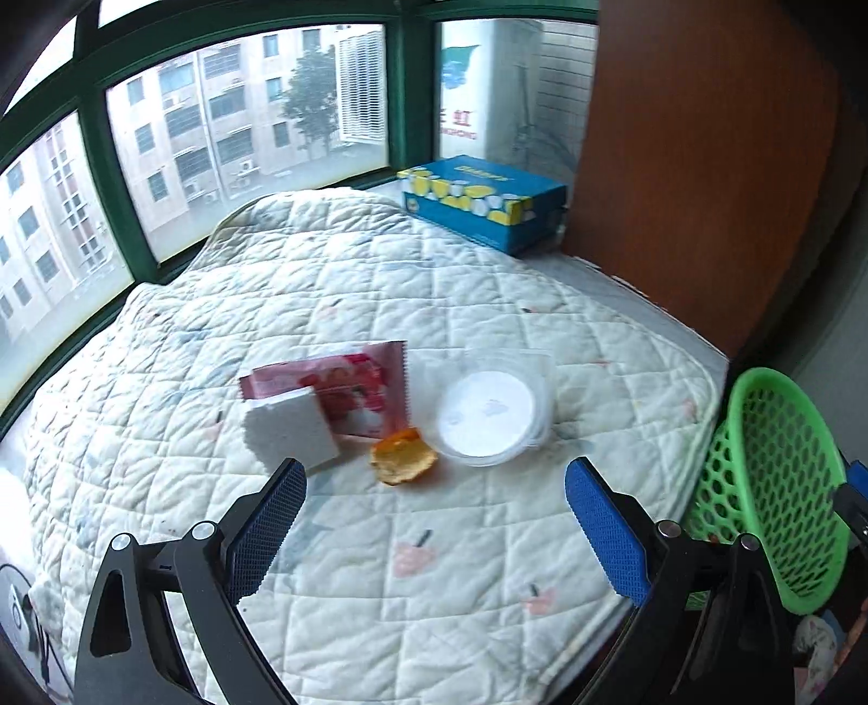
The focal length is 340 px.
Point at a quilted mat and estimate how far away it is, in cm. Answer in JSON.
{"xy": [337, 282], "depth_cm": 39.2}
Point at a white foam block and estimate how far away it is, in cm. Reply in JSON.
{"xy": [289, 428], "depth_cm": 21.3}
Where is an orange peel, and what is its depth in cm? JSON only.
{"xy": [403, 457], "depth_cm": 22.6}
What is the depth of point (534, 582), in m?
0.181
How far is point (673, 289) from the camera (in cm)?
34.1
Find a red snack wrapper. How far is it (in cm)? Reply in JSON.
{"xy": [353, 388], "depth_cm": 23.5}
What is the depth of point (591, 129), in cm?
29.8
